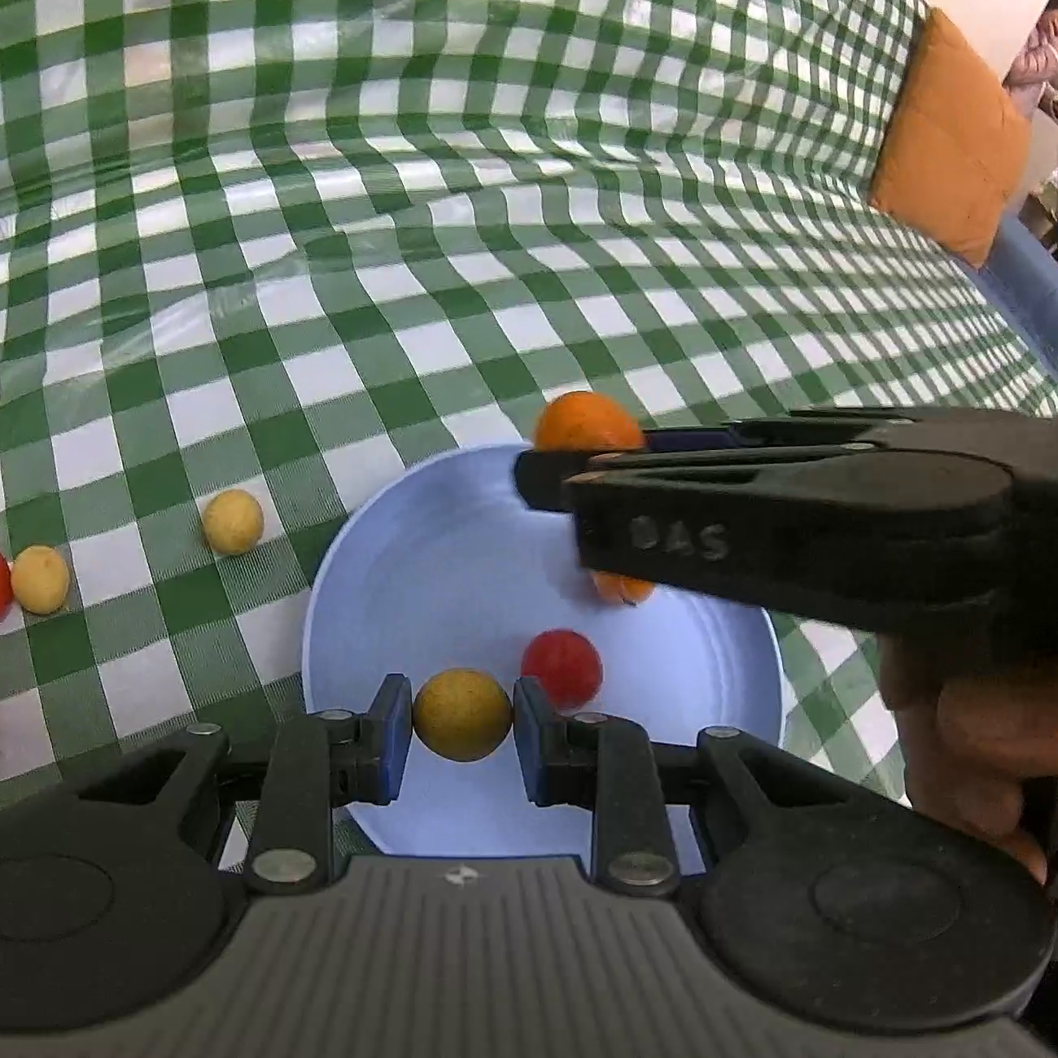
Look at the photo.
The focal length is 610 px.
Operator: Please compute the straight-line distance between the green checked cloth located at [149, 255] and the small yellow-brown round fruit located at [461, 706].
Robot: Approximately 33.2 centimeters.
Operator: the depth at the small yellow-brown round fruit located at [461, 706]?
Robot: Approximately 13.6 centimeters.
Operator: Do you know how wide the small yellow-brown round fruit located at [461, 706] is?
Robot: Approximately 2.2 centimeters.
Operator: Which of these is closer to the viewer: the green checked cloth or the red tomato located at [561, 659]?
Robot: The red tomato.
